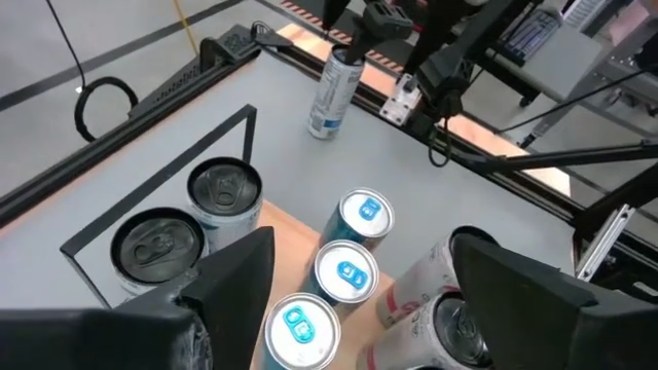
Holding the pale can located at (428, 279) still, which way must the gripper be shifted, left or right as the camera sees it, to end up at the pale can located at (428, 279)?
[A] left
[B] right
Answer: [B]
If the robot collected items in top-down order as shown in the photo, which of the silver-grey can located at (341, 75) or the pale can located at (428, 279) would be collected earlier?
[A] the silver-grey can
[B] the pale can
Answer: [A]
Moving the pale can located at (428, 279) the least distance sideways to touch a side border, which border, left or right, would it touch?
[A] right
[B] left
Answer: [A]
